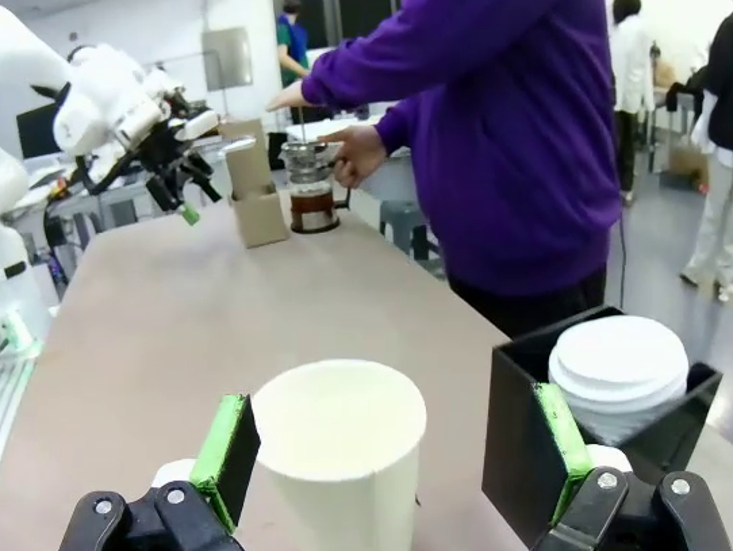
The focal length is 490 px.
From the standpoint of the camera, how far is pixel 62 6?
485.9 cm

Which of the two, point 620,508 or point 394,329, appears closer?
point 620,508

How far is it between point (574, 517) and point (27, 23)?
284.78 inches

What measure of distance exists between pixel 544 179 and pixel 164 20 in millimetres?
6490

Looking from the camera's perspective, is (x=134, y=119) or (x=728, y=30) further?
(x=728, y=30)

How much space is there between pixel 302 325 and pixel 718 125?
7.694ft

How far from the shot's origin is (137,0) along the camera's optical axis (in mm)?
5248

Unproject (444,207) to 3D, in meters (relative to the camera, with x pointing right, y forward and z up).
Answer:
(0.117, 0.733, 0.102)

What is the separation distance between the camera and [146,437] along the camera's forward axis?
1.493 ft

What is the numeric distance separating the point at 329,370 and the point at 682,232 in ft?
11.660

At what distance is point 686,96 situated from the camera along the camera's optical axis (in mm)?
3598

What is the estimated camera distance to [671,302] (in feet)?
7.223

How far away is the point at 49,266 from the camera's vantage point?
2.260m

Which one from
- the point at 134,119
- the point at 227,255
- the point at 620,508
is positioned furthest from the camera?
the point at 227,255

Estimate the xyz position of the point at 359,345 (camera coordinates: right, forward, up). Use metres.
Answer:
(-0.009, 0.578, -0.083)

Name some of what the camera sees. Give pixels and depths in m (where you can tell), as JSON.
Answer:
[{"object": "pitcher", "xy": [311, 199], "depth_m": 0.922}, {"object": "carrier", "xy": [256, 205], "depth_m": 0.883}, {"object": "tall white cup", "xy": [337, 460]}]

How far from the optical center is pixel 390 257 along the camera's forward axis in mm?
795

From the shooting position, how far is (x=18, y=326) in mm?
870
